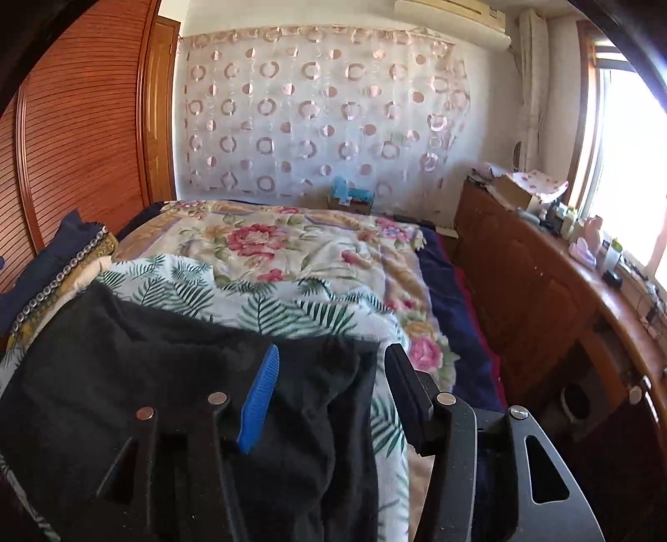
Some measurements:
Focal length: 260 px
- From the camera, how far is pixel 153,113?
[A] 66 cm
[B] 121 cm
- B
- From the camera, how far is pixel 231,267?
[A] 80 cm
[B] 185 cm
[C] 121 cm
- A
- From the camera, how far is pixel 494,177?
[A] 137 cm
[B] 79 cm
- A
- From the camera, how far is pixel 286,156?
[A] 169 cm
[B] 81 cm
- A
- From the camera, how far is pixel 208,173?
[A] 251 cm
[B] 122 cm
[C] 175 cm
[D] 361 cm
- C
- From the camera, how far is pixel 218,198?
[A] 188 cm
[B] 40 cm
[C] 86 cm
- A
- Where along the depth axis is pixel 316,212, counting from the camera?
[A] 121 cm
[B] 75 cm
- A
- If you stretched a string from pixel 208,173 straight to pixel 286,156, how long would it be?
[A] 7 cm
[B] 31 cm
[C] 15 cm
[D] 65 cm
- D
